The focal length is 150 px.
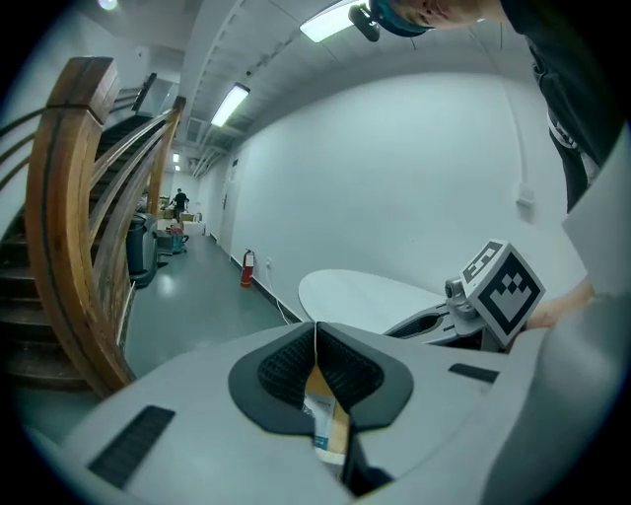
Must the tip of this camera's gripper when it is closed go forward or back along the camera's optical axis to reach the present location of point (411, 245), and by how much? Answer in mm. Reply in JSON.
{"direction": "forward", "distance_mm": 603}

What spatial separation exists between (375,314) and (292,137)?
1.79 meters

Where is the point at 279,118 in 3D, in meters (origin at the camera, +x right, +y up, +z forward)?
(-0.465, 1.765, 1.621)

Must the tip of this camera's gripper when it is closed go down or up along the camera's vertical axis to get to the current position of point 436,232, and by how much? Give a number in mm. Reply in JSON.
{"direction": "up", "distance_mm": 137}

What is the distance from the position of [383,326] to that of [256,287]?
1.76 meters

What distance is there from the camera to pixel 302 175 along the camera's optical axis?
50.47 inches

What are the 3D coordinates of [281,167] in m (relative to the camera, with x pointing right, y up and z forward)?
(-0.356, 0.901, 1.508)

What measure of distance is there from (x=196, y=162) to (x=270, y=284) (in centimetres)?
515.5

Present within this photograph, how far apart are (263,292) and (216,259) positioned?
1.40 metres

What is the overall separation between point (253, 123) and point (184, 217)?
3.65 metres

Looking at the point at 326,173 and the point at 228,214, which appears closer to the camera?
the point at 326,173

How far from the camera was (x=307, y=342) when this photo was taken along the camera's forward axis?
9.3 cm

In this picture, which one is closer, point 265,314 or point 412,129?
point 412,129

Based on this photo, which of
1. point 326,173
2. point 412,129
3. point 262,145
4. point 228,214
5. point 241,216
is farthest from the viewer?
point 228,214

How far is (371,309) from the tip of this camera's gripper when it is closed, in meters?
0.35

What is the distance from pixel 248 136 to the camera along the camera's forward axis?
2.30m

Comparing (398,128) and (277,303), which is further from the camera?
(277,303)

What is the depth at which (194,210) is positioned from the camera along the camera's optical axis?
445.3cm

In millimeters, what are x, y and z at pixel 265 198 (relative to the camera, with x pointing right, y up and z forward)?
(-577, 602, 1696)

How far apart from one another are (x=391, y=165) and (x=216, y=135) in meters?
3.76

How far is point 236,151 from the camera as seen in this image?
271.1 centimetres

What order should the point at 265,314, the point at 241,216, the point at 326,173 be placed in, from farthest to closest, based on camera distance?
the point at 241,216 > the point at 265,314 > the point at 326,173

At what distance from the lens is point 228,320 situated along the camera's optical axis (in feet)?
3.87

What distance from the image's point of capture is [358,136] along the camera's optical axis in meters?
0.90

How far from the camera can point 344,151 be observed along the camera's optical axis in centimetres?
98.5

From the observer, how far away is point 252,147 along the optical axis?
209.1cm

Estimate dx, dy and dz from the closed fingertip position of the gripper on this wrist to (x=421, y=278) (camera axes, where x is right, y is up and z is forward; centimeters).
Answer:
(55.2, -10.2, 56.3)
